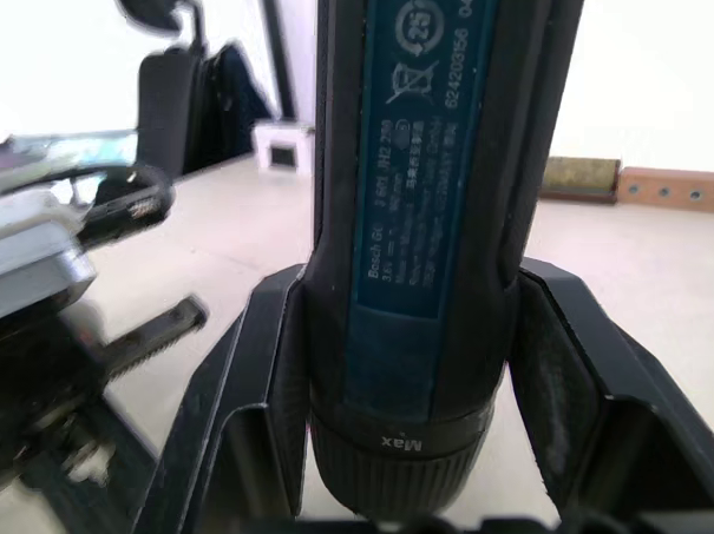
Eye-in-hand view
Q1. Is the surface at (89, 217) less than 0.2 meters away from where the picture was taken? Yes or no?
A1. Yes

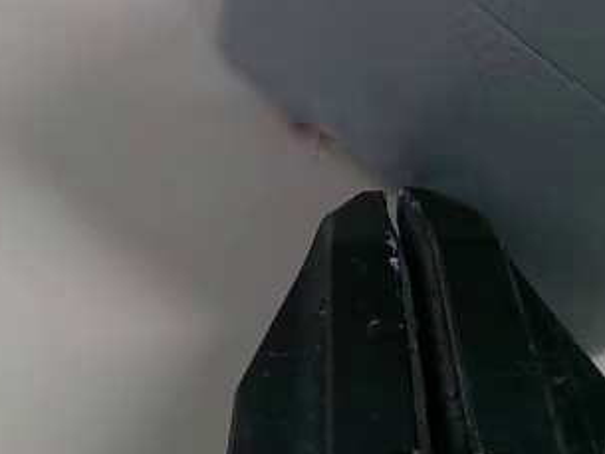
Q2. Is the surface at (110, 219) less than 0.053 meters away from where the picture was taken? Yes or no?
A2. No

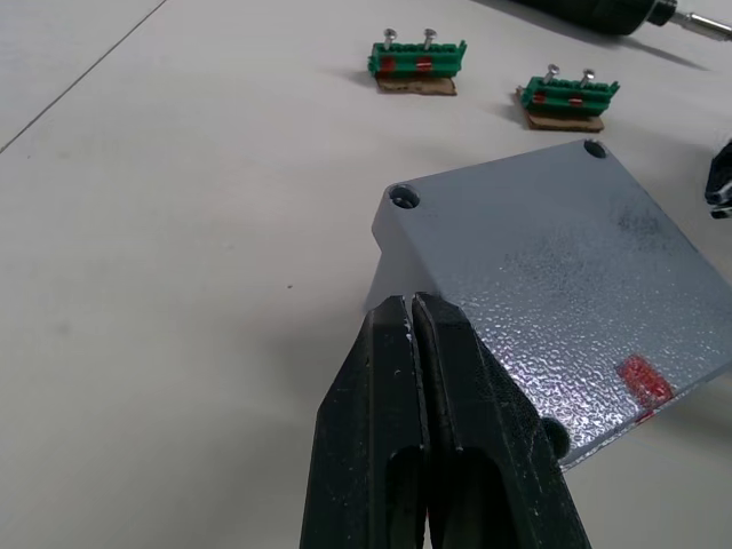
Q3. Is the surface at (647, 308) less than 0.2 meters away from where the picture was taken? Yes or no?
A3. Yes

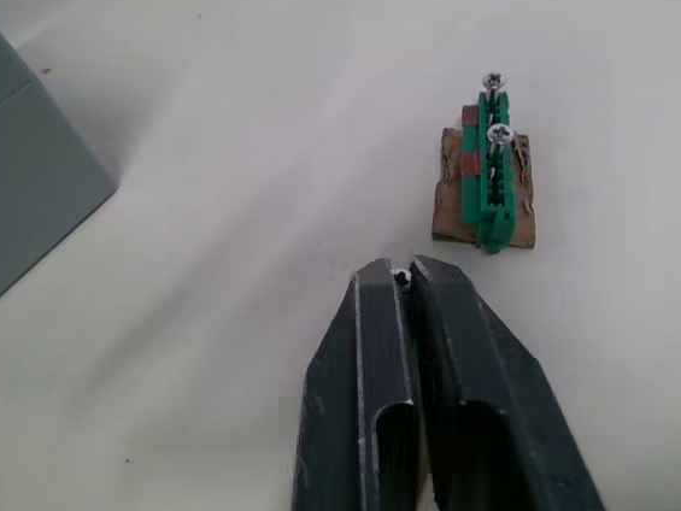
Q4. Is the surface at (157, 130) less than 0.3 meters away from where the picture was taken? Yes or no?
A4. Yes

